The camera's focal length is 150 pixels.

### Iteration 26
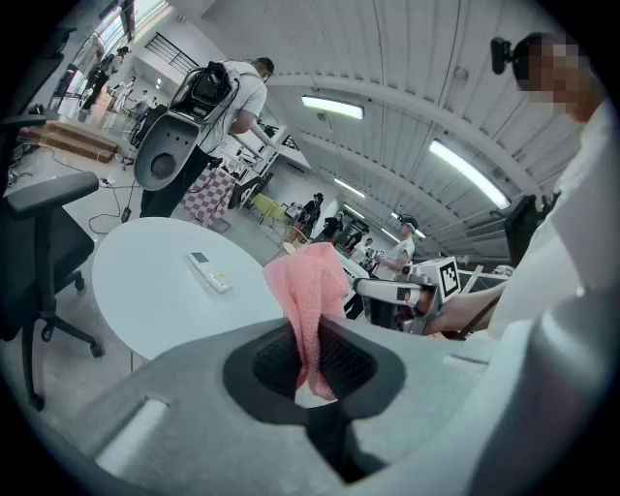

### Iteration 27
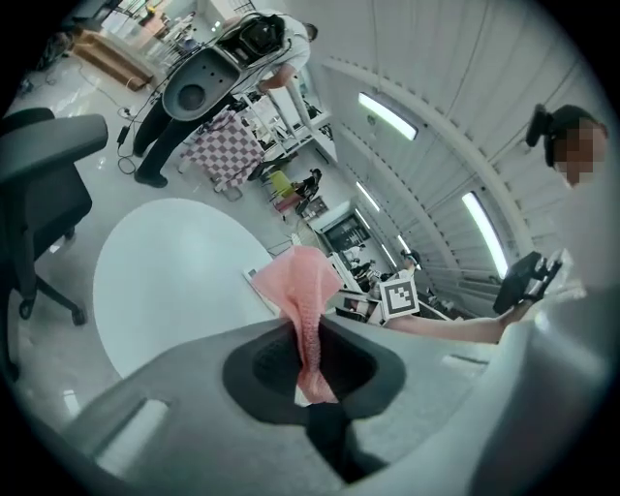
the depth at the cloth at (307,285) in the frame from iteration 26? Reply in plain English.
Looks like 3.7 in.
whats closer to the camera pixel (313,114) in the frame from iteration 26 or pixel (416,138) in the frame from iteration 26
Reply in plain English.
That's pixel (416,138) in the frame from iteration 26.
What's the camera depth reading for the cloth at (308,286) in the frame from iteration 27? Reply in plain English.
It's roughly 3.7 in from the lens.
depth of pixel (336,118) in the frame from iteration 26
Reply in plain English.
I'd say 98.3 in.
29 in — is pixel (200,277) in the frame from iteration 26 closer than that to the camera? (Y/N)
Y
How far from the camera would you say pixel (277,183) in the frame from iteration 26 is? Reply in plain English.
183.2 in, roughly.
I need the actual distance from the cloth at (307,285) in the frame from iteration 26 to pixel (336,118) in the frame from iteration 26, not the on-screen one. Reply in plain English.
It comes to 143.7 in.
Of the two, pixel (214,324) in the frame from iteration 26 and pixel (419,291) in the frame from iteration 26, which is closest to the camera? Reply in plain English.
Pixel (419,291) in the frame from iteration 26 is closer to the camera.
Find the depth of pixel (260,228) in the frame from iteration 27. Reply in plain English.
Estimated at 90.0 in.
